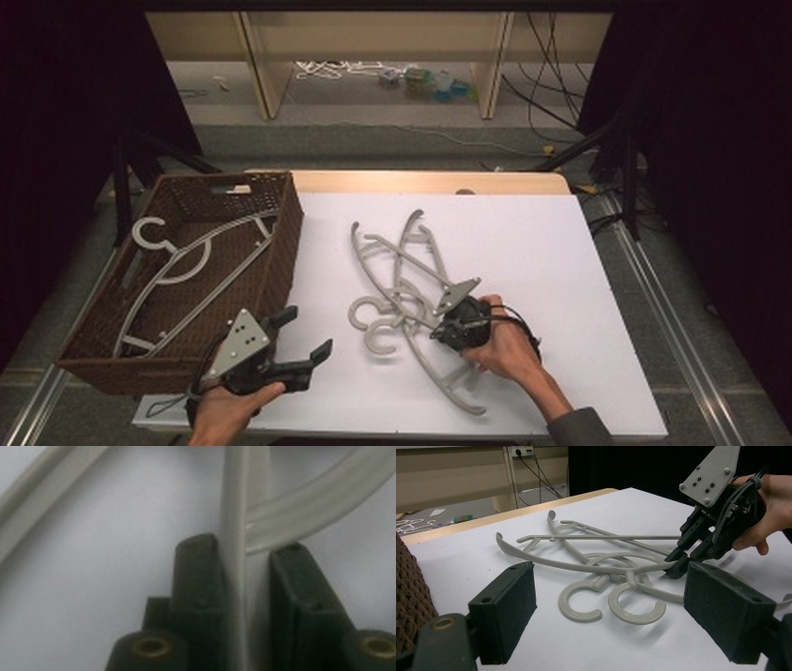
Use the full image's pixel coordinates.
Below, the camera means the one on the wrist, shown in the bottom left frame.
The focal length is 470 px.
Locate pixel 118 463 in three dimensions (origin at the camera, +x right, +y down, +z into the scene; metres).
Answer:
(-0.020, -0.024, 0.119)

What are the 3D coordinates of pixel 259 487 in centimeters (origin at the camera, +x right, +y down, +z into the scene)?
(1.2, -1.3, 8.8)

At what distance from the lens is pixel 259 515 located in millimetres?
86

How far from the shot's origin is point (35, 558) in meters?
0.113

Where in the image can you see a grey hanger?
[245, 498]

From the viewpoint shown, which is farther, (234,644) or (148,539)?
(148,539)

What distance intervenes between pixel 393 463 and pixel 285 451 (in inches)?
1.54

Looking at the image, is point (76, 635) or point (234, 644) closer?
point (234, 644)

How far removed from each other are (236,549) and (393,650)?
31 millimetres

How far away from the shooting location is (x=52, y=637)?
0.109 meters

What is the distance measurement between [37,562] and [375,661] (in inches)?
3.17

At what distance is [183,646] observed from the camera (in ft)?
0.221

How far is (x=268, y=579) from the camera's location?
0.280 feet

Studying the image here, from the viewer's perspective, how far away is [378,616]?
0.115 meters

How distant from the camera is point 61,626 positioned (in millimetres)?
110

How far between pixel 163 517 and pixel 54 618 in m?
0.036

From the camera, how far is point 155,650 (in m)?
0.068

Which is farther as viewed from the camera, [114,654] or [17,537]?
[17,537]
